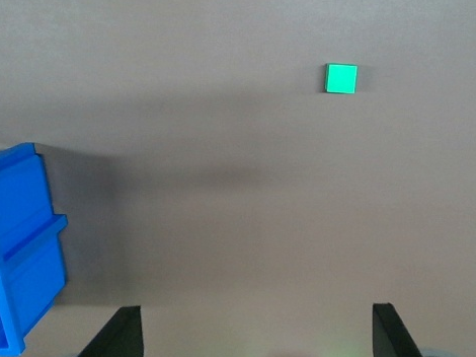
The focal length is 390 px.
(1) In the end effector's frame, what displacement reaches the small matte green cube?
Solution: Go 8.6 cm right, 13.7 cm up and 35.4 cm forward.
